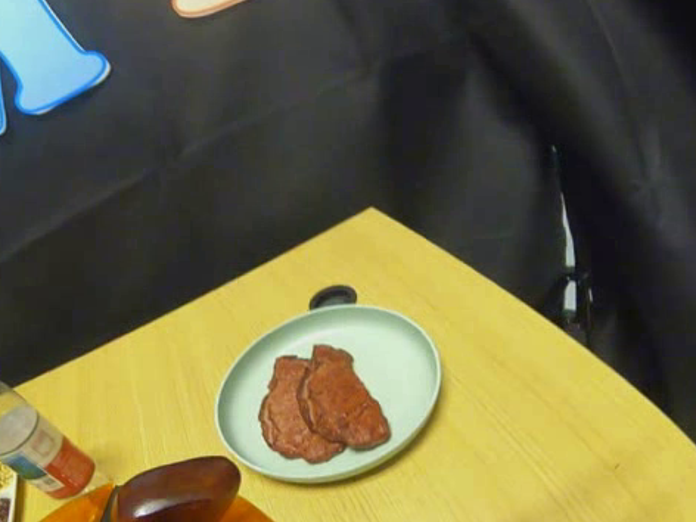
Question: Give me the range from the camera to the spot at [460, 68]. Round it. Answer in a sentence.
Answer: It's about 73 cm away.

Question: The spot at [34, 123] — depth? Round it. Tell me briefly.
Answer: Roughly 54 cm from the viewpoint.

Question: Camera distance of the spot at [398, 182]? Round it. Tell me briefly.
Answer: Estimated at 79 cm.

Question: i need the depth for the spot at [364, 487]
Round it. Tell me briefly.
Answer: About 34 cm from the camera.

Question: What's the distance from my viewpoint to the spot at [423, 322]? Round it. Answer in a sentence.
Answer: It's 48 cm away.

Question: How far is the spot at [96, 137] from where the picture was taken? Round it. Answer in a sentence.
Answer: It's 58 cm away.

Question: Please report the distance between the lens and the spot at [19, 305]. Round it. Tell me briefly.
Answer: 61 cm, roughly.

